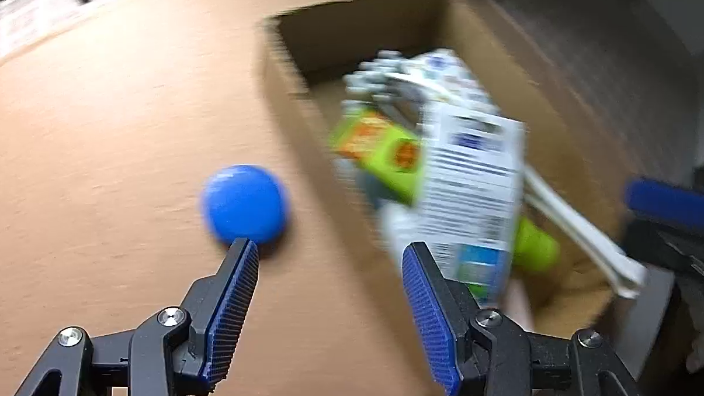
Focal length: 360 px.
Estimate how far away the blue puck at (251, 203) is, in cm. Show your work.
Physical size ≈ 4.8 cm
Edge pixels: (203, 205), (285, 203)
Apparent size = √((285 − 203)² + (205 − 203)²) = 82 px
Distance from the camera = focal length × physical size ÷ apparent size = 360 × 4.8 ÷ 82 = 21.1 cm
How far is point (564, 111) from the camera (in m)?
0.330
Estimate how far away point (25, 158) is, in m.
0.191
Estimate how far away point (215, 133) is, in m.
0.234
